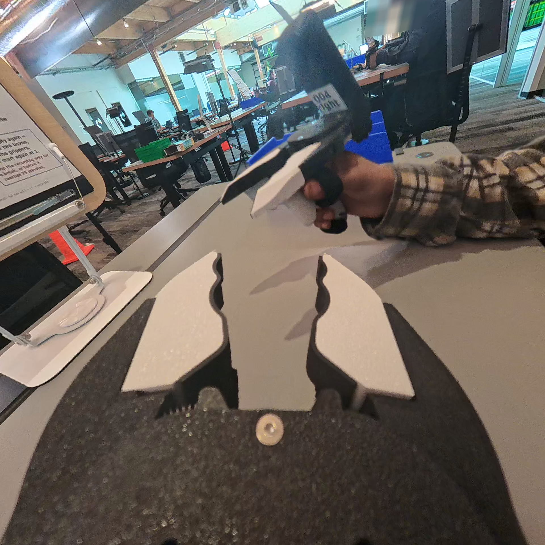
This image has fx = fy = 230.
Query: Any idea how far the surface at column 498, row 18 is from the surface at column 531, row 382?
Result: Approx. 69.2 inches
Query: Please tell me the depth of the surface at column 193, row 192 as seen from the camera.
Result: Approx. 143.6 inches
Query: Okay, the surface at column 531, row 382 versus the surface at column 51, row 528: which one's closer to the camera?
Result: The surface at column 51, row 528
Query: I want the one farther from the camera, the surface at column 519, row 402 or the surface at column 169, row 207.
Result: The surface at column 169, row 207
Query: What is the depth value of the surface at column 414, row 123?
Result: Approx. 66.6 inches
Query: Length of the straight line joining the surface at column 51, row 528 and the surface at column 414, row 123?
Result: Approx. 90.1 inches
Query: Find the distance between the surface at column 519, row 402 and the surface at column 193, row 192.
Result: Approx. 158.0 inches
